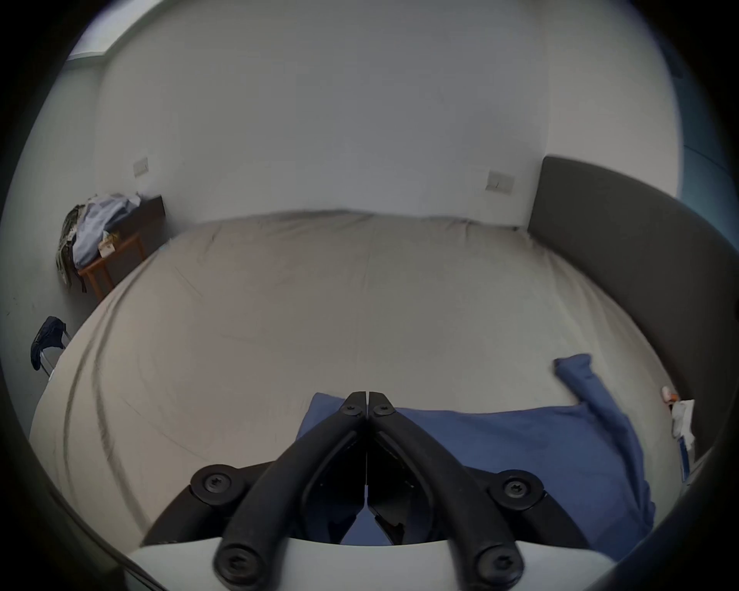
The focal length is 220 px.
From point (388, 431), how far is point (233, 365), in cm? 33.4
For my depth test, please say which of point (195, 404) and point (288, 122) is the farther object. point (288, 122)
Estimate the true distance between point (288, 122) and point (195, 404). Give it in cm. 110.5
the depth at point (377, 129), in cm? 80.7
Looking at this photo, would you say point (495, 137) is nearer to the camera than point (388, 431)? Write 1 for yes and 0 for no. 0
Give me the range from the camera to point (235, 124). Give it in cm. 71.7
